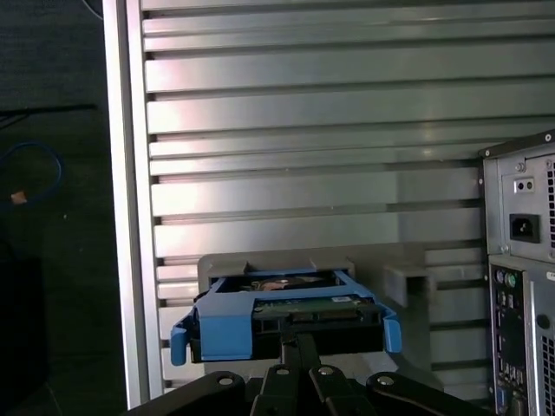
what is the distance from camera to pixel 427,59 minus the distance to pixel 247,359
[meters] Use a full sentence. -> The extra depth of pixel 427,59 over pixel 247,359 is 0.161 metres.
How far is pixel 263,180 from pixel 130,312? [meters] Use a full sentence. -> A string stretched from pixel 263,180 to pixel 130,312 would measure 0.180 metres.
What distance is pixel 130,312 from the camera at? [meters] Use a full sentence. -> Seen from the camera, pixel 130,312 lies at a depth of 0.329 metres.
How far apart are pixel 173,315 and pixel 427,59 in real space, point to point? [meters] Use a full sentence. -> Pixel 173,315 and pixel 427,59 are 0.351 metres apart.
